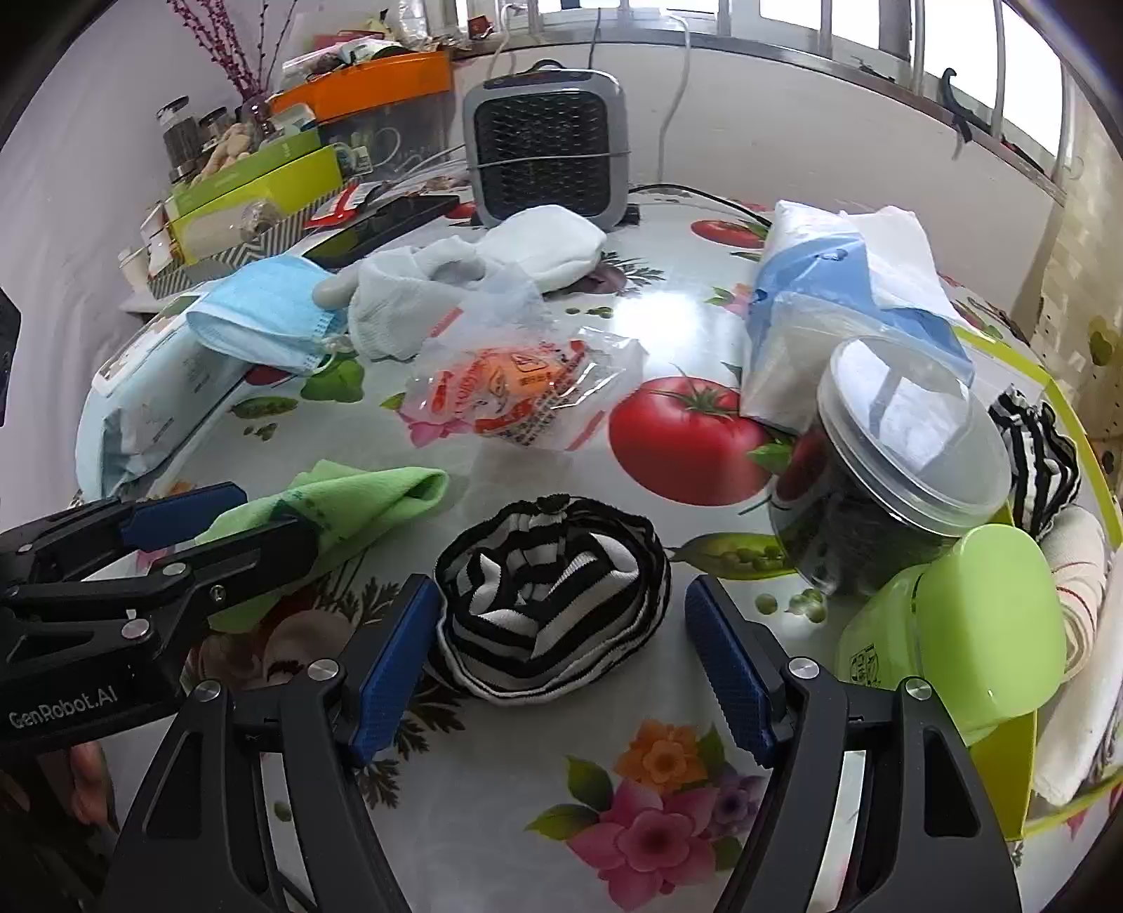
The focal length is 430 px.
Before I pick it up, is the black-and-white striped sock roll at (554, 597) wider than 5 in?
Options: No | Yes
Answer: No
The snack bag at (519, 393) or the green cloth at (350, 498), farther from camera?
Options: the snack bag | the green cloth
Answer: the snack bag
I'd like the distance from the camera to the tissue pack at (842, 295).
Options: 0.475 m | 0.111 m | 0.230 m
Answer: 0.111 m
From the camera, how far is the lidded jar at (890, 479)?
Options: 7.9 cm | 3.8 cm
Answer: 7.9 cm
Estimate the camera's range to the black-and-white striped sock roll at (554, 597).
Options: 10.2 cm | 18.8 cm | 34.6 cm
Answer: 10.2 cm
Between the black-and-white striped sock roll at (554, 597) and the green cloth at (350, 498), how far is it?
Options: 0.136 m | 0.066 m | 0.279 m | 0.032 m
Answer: 0.066 m
